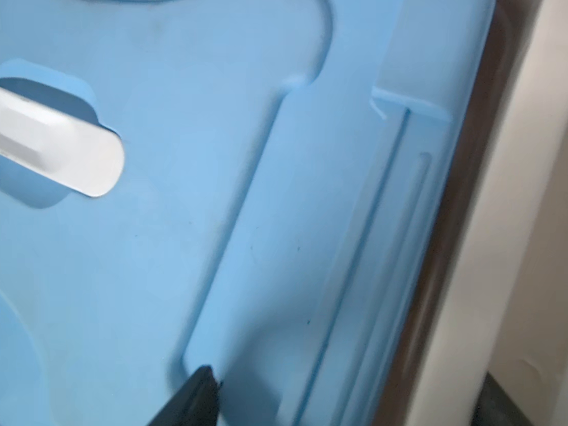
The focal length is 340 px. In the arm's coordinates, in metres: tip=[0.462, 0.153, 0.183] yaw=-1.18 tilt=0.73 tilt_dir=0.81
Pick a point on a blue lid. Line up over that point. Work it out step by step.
Blue lid: at (172, 164)
Spot straight below the gripper: (325, 387)
Gap right in the image ≈ -0.052 m
Gap up in the image ≈ 0.063 m
Image right, in the arm's axes = (cos(yaw), sin(yaw)) = (cos(-1.18), sin(-1.18)) = (0.381, -0.925)
Image up, in the arm's axes = (-sin(yaw), cos(yaw)) = (0.925, 0.381)
Move = gap right × image right + gap up × image up = -0.052 × (0.381, -0.925) + 0.063 × (0.925, 0.381) = (0.038, 0.072) m
Goal = tip + move = (0.462, 0.153) + (0.038, 0.072) = (0.500, 0.225) m
Distance to move = √(0.038² + 0.072²) = 0.081 m
Lined up to begin with (within 0.02 m)? 0.081 ≥ 0.02, so no
